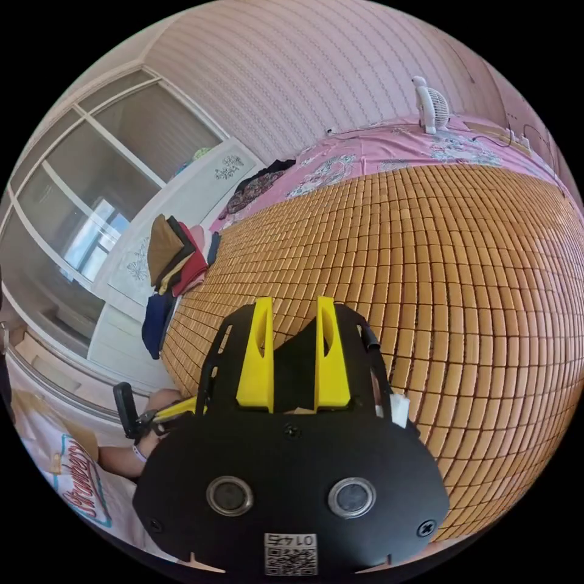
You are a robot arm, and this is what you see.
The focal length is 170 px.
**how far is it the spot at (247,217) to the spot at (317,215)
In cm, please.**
around 51.3 cm

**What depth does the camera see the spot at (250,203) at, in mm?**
around 968 mm

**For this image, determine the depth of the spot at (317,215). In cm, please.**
around 47.0 cm

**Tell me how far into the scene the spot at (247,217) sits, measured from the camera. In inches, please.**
around 32.9 in

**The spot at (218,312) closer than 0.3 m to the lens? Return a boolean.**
false

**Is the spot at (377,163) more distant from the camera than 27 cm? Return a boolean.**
true

